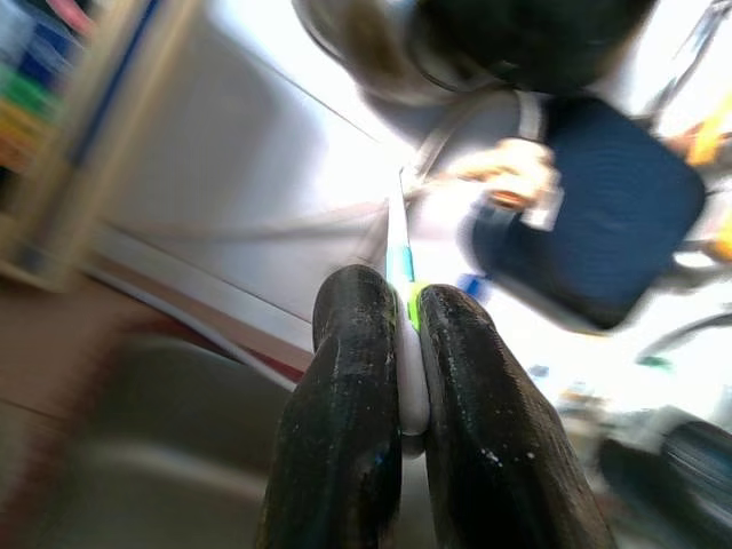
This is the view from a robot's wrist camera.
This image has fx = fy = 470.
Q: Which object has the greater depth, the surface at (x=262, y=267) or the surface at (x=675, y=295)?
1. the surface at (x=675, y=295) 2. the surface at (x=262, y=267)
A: 1. the surface at (x=675, y=295)
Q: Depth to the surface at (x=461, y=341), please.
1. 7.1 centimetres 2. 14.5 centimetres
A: 1. 7.1 centimetres
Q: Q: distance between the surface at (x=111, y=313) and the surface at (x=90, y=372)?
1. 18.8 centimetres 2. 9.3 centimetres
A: 2. 9.3 centimetres
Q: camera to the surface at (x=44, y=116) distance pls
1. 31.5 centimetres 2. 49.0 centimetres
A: 1. 31.5 centimetres
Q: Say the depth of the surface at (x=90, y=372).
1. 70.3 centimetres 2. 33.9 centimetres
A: 2. 33.9 centimetres
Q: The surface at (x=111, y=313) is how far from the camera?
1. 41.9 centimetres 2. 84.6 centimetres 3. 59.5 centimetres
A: 1. 41.9 centimetres
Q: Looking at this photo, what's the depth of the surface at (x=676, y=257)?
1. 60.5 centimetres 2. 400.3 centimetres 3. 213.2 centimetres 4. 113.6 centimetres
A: 1. 60.5 centimetres
